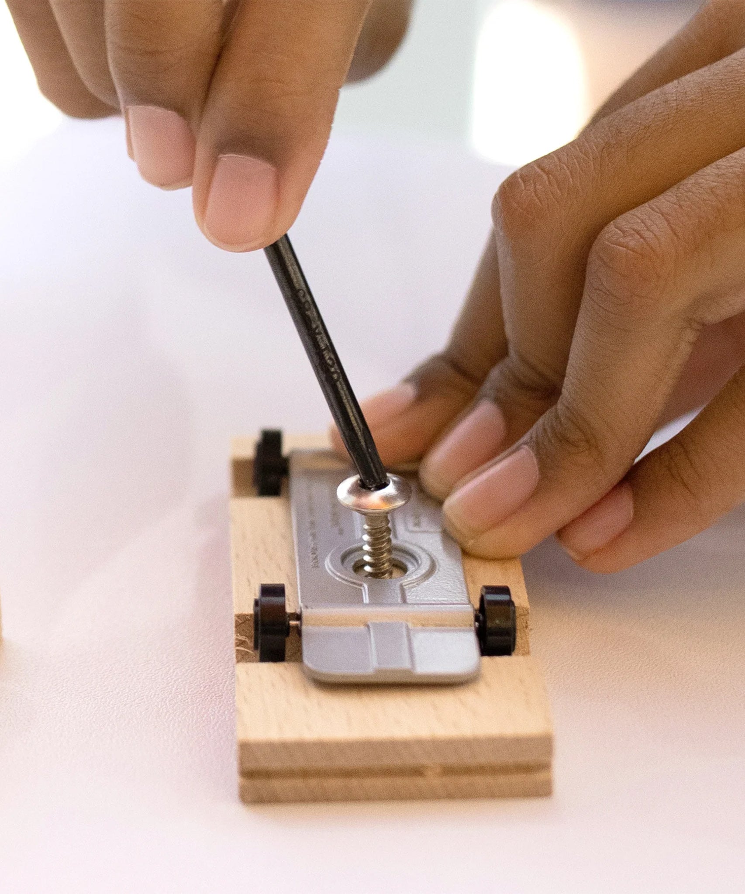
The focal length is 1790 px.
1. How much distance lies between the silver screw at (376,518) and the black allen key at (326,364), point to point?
roughly 21 millimetres
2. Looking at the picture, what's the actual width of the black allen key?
roughly 3 millimetres
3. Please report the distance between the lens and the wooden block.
roughly 206 millimetres
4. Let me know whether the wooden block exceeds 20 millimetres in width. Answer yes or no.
yes
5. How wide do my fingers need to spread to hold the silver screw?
roughly 9 millimetres
